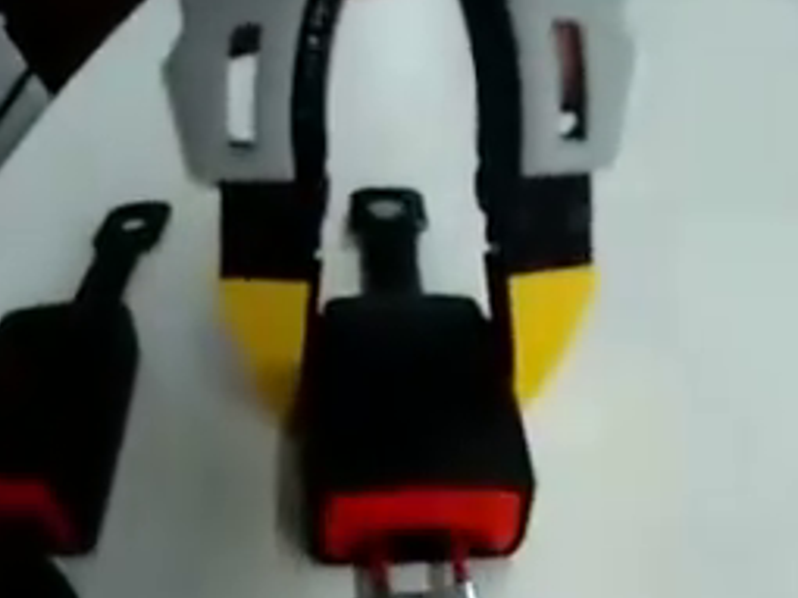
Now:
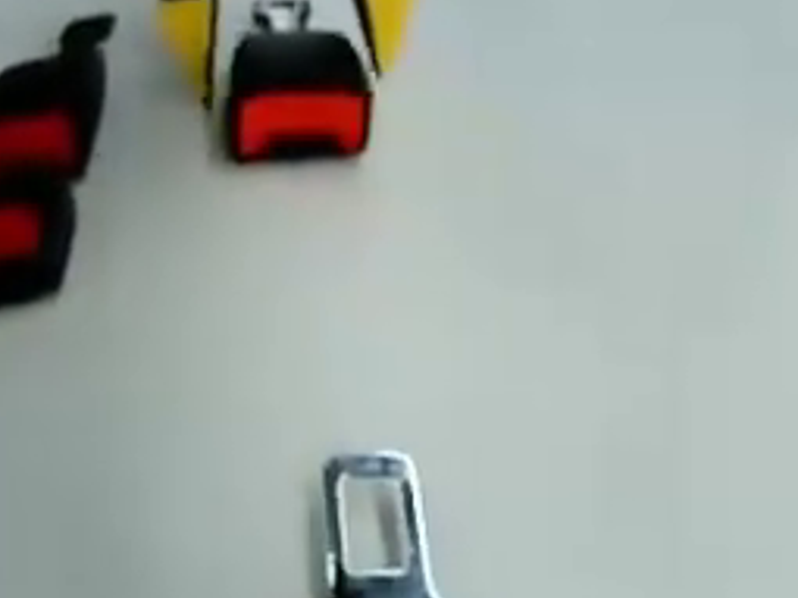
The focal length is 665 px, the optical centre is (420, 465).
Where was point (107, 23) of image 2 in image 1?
[159, 218]
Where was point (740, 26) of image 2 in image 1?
out of view
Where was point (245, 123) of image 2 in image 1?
[326, 511]
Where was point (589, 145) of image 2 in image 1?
out of view
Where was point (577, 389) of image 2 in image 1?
out of view
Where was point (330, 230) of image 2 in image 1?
out of view
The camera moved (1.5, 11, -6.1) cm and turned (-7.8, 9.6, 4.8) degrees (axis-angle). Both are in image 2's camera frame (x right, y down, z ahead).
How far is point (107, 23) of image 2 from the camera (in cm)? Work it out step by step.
In image 1: (159, 218)
Lens distortion: too large to triangulate
Depth ≈ 25.6 cm
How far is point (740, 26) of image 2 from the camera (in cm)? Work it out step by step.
In image 1: out of view, so can't triangulate
Depth ≈ 41.5 cm
